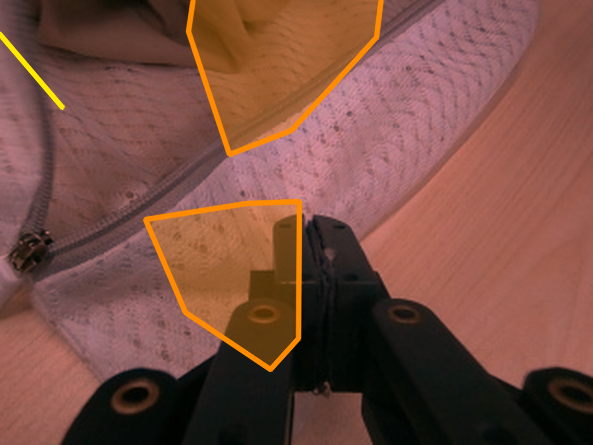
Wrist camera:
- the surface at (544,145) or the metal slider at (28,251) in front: metal slider at (28,251)
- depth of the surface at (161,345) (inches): 3.5
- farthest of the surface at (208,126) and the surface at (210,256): surface at (208,126)
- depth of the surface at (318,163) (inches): 4.4
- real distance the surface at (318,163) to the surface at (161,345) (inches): 2.4
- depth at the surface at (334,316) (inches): 2.9
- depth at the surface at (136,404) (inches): 2.1
